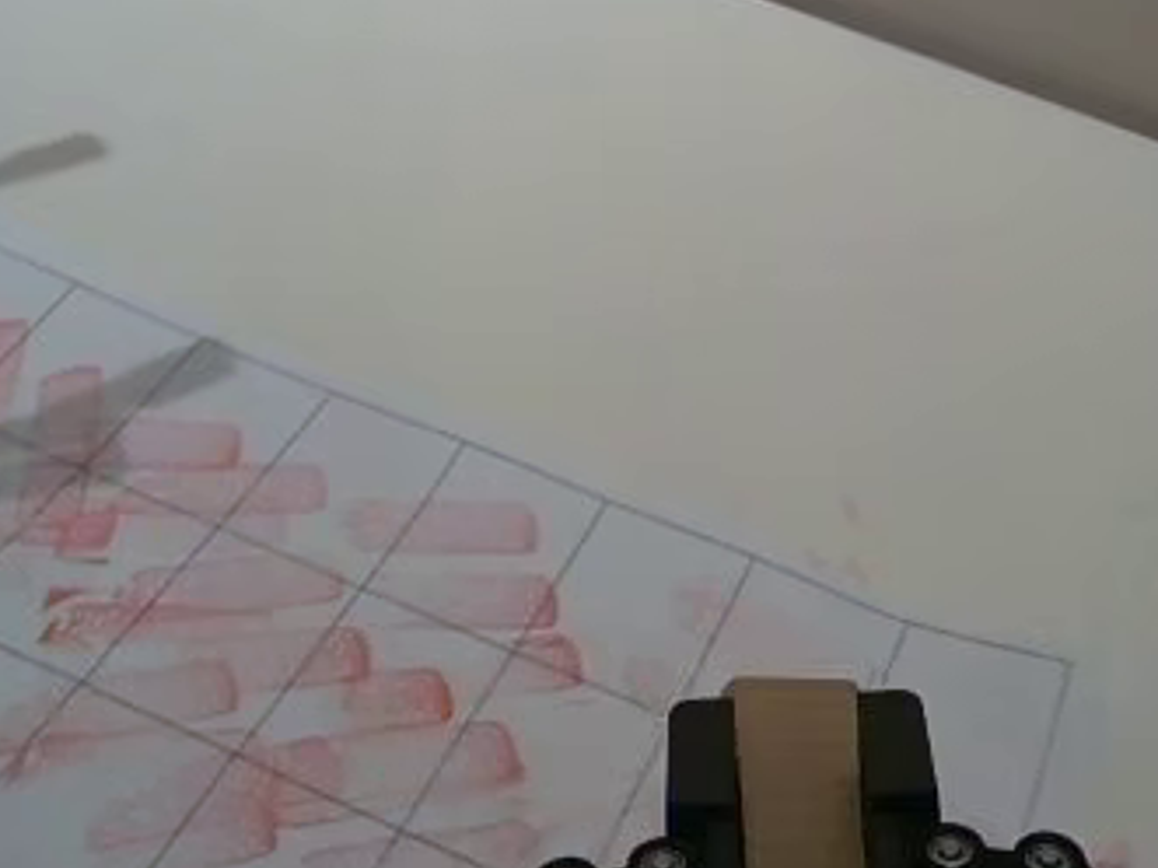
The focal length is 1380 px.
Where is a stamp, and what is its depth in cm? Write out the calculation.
Position in the image: (799, 848)
Opposite edges: (746, 849), (862, 846)
Span in pixels = sqrt((862 - 746)^2 + (849 - 846)^2) = 116 px
Actual span ≈ 1.3 cm
Distance from the camera = focal length * actual span / span in pixels = 1380 * 1.3 / 116 = 15.5 cm
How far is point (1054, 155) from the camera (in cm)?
36.7
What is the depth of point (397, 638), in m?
0.251
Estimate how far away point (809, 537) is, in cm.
27.7
